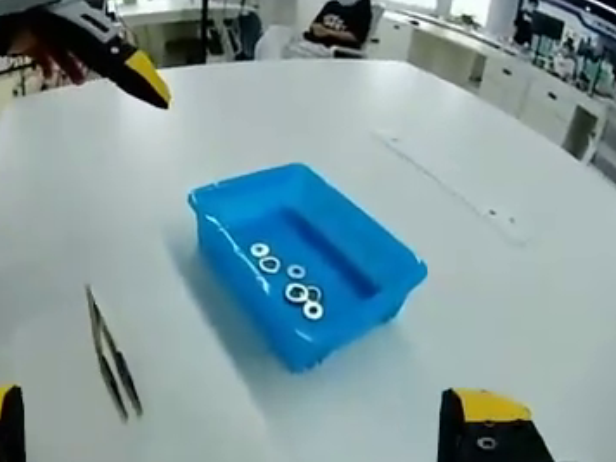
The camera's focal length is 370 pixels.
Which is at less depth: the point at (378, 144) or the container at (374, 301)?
container at (374, 301)
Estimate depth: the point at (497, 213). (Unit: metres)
0.454
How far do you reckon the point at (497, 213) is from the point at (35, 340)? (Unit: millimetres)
531
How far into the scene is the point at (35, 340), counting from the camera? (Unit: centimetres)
20.6
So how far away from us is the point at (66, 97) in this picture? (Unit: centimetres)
57.1
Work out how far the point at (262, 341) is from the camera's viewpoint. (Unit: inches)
10.0
